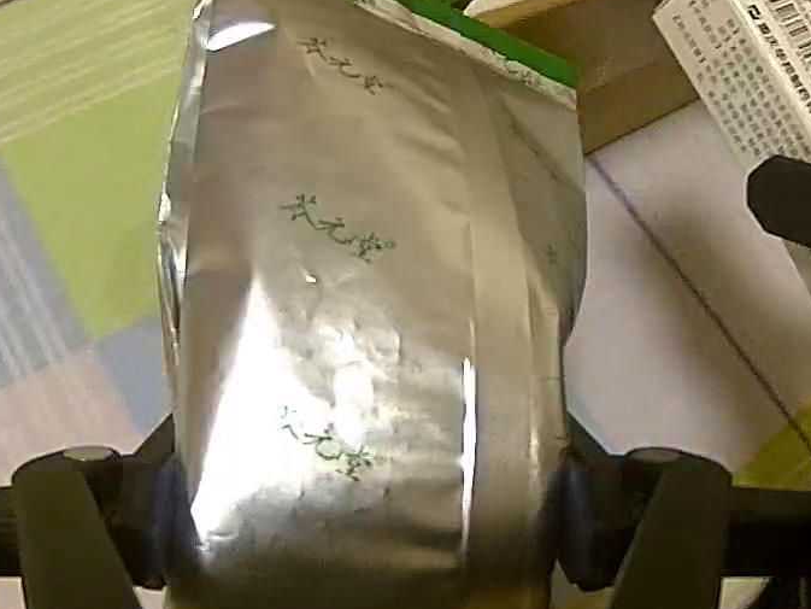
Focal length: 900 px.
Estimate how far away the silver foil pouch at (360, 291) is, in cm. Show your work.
Actual size: about 6.2 cm
Edge pixels: (162, 293), (580, 289)
Apparent size = sqrt((580 - 162)^2 + (293 - 289)^2) = 418 px
Distance from the camera = focal length * actual size / apparent size = 900 * 6.2 / 418 = 13.3 cm
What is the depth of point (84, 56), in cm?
37.1
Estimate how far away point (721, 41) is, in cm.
21.8
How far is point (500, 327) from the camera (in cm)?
12.3
